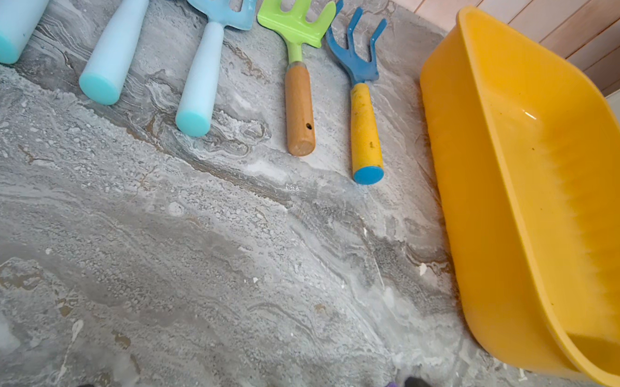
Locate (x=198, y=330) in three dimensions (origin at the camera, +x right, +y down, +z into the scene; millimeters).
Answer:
(-67, 77, 174)

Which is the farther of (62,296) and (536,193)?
(536,193)

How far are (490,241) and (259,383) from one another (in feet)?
0.625

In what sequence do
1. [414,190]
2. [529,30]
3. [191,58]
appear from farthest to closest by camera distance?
[529,30], [414,190], [191,58]

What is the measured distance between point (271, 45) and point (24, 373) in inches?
12.08

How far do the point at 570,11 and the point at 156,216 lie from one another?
67.5cm

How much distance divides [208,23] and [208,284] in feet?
0.679

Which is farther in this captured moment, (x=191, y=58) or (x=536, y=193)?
(x=536, y=193)

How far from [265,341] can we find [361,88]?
23.8 cm

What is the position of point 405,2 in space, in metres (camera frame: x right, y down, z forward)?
(0.137, -0.269, 0.530)

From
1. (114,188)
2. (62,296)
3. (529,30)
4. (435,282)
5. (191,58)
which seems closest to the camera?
(62,296)

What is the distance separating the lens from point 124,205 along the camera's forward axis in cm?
18.1

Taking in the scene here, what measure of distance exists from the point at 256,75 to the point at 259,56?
0.024m

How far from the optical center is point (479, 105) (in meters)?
0.301

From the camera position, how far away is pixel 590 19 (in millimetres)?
592

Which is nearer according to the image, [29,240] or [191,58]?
[29,240]

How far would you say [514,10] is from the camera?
0.563 metres

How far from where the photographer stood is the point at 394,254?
28.0 cm

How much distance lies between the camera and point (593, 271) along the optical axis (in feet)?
1.299

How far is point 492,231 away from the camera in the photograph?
25.6cm

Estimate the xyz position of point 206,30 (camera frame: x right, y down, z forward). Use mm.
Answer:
(-90, -129, 262)

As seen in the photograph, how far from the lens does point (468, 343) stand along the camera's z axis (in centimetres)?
27.9

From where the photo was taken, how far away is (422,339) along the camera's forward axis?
0.844ft
